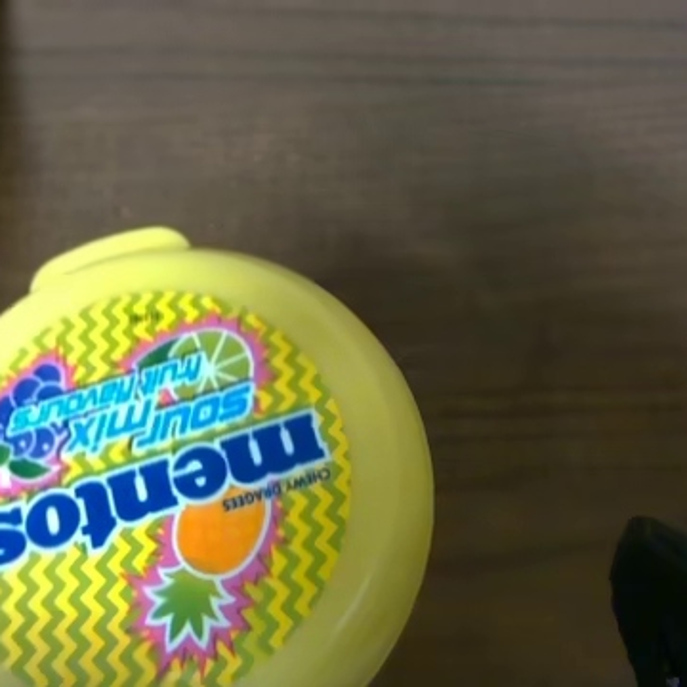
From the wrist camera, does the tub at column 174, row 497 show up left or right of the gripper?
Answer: That's left.
